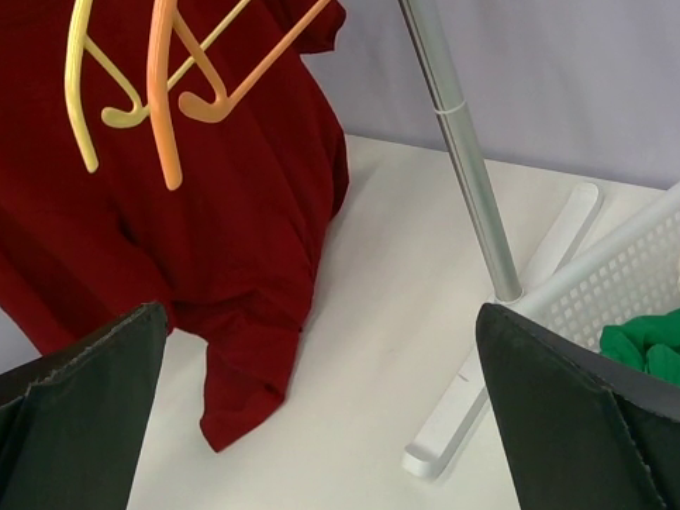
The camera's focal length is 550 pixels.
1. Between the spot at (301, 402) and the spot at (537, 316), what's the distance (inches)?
10.4 inches
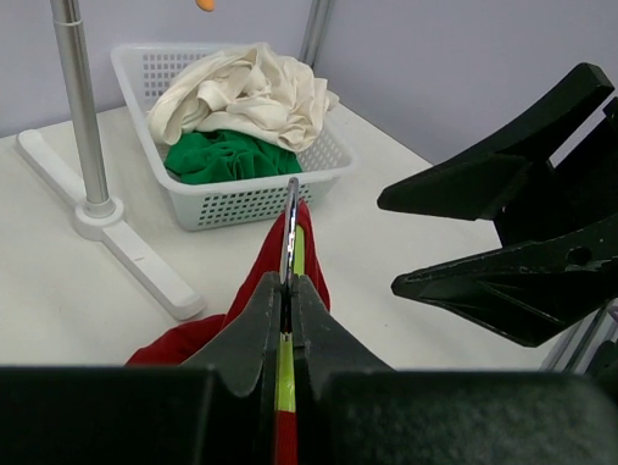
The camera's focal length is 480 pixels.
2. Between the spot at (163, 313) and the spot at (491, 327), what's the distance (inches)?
14.5 inches
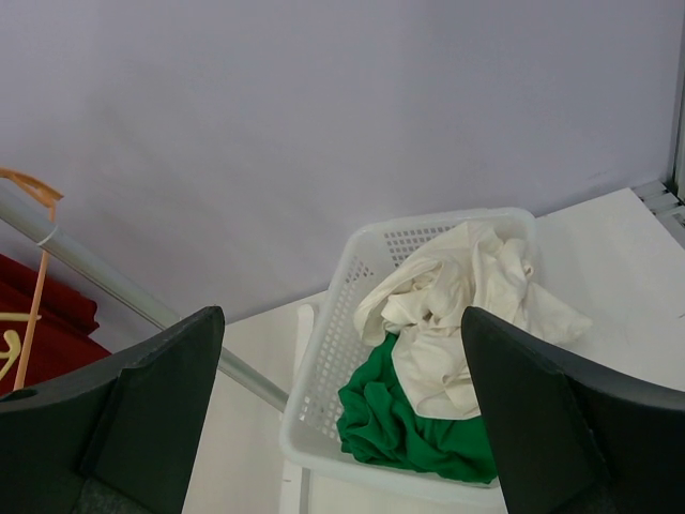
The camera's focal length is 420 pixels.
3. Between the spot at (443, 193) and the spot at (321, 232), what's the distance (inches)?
7.6 inches
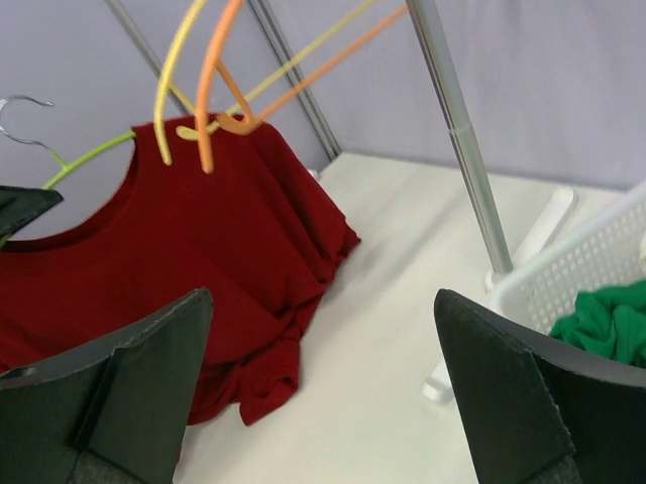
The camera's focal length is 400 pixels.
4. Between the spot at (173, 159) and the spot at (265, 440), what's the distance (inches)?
15.0 inches
